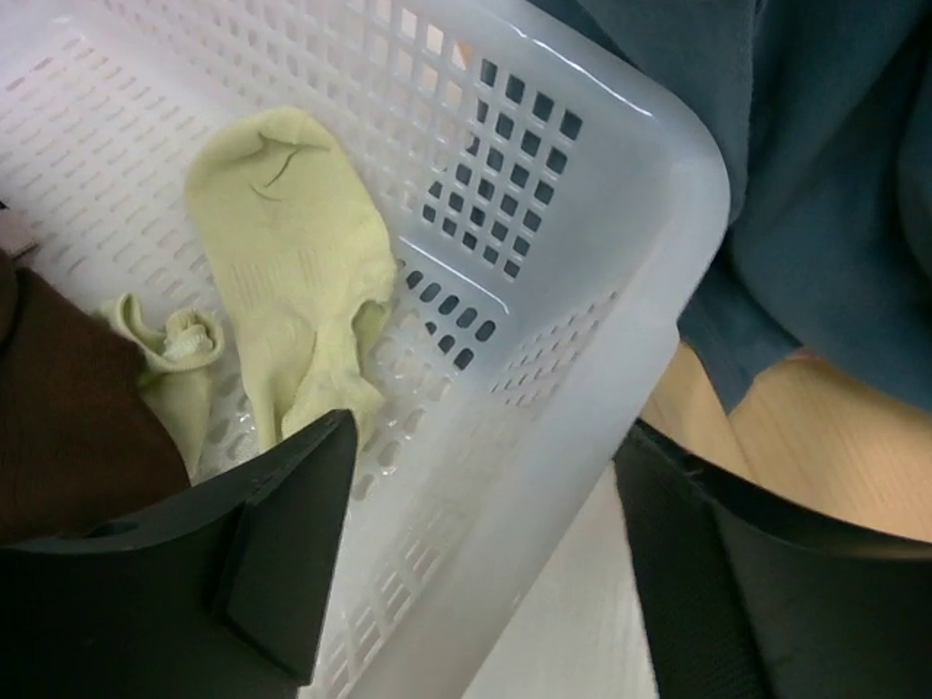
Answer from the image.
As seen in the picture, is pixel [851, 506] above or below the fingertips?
Below.
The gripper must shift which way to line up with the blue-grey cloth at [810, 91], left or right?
Right.
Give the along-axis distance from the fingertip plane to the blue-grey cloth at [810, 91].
6.2cm.
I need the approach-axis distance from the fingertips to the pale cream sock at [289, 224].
11.0cm.
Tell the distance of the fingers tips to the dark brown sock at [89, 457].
12.8cm.
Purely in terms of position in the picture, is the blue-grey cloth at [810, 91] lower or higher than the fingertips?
Higher.
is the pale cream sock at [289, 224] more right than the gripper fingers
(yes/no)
No.
